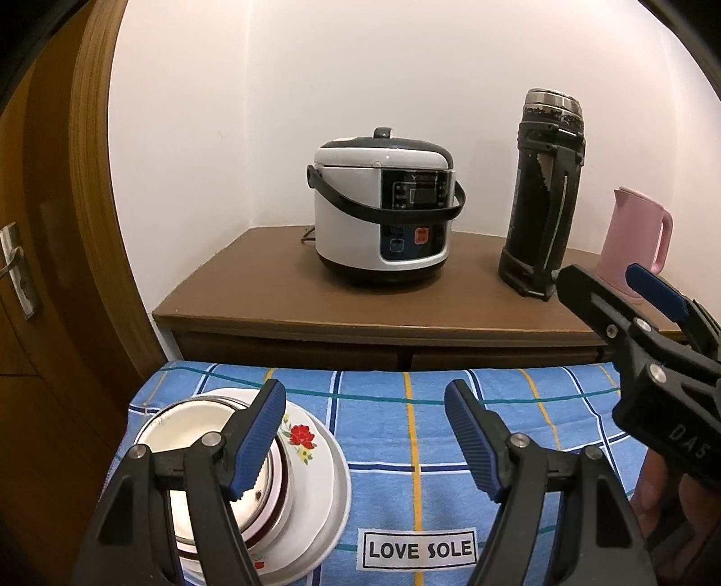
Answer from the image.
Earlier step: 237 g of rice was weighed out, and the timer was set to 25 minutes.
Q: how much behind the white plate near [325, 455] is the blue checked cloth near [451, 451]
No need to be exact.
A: 35 mm.
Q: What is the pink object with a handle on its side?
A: A pink jug
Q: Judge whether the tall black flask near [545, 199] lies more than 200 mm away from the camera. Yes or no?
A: Yes.
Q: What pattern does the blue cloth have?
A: The blue cloth has crossing stripes in white, dark blue, yellow and green.
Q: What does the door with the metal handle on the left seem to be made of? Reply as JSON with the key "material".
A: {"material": "wood"}
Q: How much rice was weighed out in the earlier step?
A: In the earlier step, 237 g of rice was weighed out.
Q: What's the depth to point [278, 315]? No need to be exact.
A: 343 mm.
